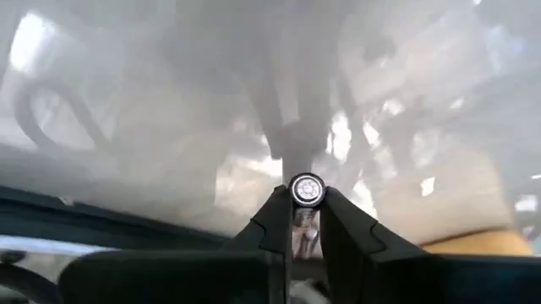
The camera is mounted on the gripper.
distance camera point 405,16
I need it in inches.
Estimated at 2.6 in.

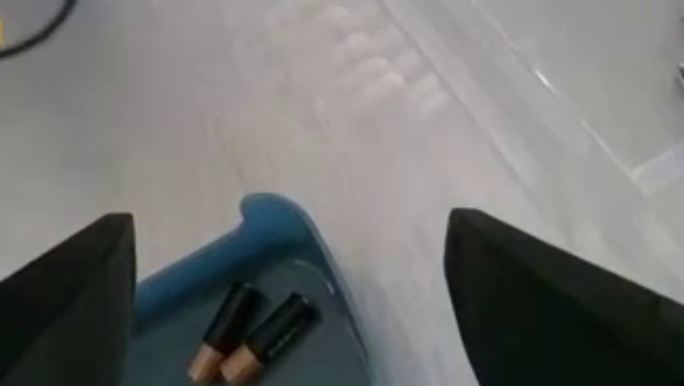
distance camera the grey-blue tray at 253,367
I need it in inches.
Estimated at 12.2 in.

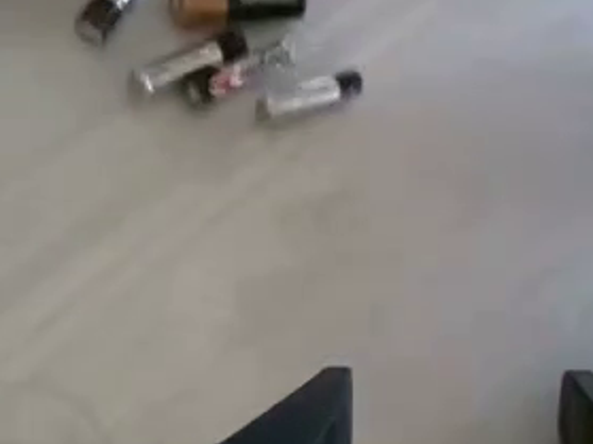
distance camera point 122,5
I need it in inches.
Estimated at 9.3 in.

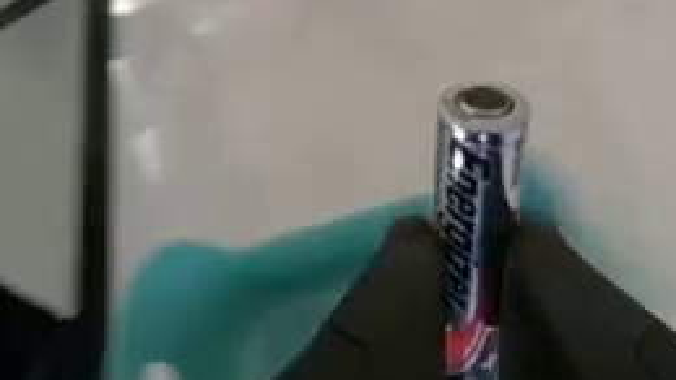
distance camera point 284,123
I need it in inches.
Estimated at 14.2 in.

